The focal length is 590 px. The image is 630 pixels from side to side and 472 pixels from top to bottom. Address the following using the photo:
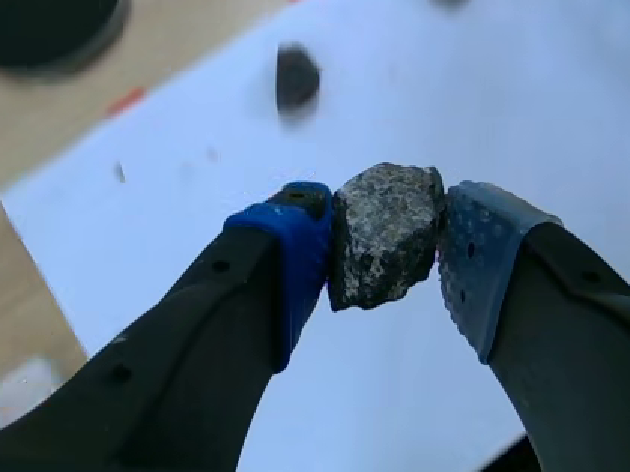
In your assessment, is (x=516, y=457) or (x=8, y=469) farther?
(x=516, y=457)

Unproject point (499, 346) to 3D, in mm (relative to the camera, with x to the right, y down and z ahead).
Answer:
(38, 23, 123)

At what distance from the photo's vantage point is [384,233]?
0.433 ft

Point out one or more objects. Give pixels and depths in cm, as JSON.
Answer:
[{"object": "mineral", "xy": [384, 232], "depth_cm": 13.2}]

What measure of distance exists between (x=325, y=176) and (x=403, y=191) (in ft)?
0.366

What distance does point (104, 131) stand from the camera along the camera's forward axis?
26.1 centimetres

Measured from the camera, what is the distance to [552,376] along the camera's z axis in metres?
0.104

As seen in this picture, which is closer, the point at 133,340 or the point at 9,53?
the point at 133,340

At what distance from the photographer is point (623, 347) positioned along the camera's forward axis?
0.085 metres

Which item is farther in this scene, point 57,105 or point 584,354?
point 57,105

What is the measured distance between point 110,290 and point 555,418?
0.189 m

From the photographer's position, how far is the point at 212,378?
0.092m

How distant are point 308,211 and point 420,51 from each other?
16.0 cm

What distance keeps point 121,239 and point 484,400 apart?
0.522ft

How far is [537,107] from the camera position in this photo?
0.250m

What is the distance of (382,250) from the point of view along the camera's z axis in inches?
5.09

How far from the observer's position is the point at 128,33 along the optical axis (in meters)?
0.272

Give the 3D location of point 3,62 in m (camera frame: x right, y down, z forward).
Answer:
(-0.143, -0.080, 0.268)
